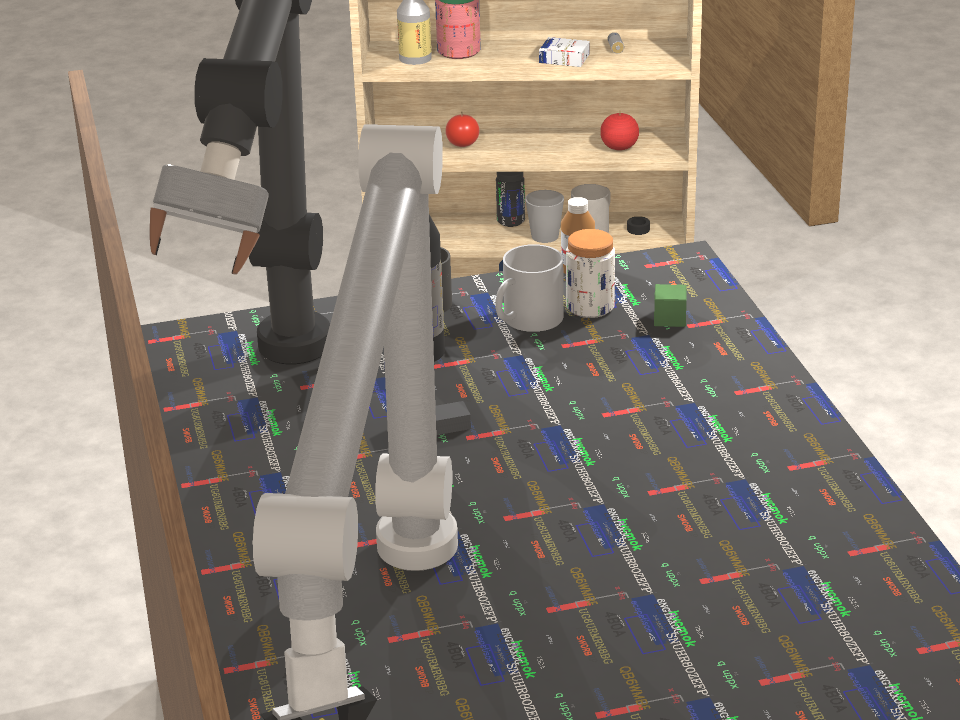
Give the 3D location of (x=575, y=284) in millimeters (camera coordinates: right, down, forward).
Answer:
(139, -110, 2838)

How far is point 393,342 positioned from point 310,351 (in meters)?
0.55

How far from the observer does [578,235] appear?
111.79 inches

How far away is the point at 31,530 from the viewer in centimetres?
359.9

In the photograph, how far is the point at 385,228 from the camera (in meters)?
2.03

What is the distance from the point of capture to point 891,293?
426.4 centimetres

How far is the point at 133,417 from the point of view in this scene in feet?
7.09

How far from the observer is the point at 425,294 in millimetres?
2209

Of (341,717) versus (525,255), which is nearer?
(341,717)

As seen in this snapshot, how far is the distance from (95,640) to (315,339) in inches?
33.86

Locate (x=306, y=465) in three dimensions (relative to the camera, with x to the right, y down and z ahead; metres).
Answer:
(-0.160, 0.097, 1.804)

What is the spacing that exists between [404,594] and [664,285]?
29.38 inches

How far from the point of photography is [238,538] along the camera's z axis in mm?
2423

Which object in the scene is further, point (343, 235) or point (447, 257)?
point (343, 235)

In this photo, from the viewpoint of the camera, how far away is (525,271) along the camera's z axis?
113.28 inches

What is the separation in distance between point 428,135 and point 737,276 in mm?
2314

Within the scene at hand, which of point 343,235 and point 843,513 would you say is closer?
point 843,513
